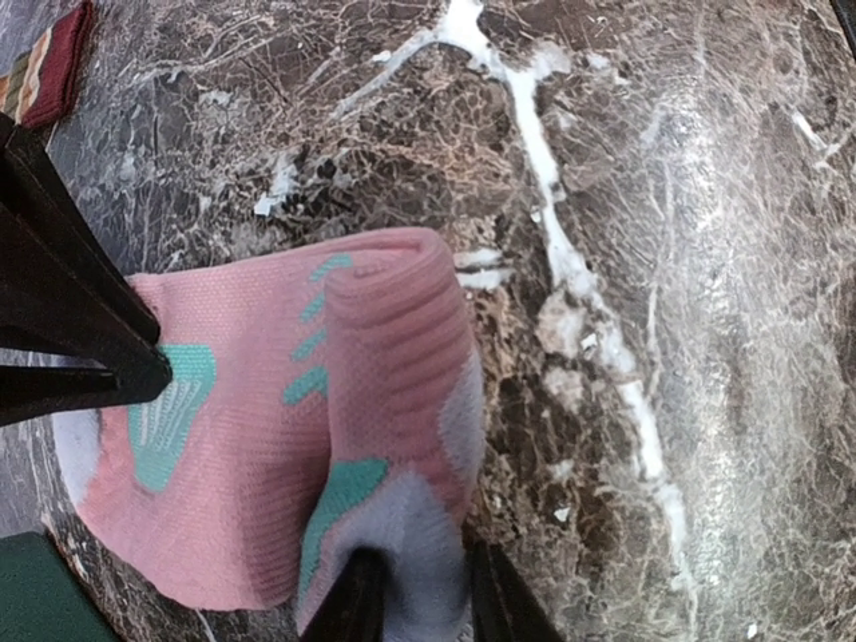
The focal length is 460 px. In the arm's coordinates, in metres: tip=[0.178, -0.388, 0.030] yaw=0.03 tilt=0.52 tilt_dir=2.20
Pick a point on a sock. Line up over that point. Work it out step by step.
Sock: pixel (403, 361)
Where the gripper would land: (427, 565)
Gap right in the image: about -0.004 m
Gap up in the image: about 0.046 m
Image right, in the arm's axes = (cos(yaw), sin(yaw)) = (cos(0.03), sin(0.03)) = (1.000, 0.030)
Image up, in the arm's axes = (-sin(yaw), cos(yaw)) = (-0.030, 1.000)
Move = gap right * image right + gap up * image up = -0.004 * (1.000, 0.030) + 0.046 * (-0.030, 1.000) = (-0.005, 0.046) m
New position = tip + move = (0.178, -0.388) + (-0.005, 0.046) = (0.173, -0.342) m
Distance to move = sqrt((-0.005)^2 + 0.046^2) = 0.046 m
Already lined up (within 0.02 m)? 0.046 >= 0.02, so no
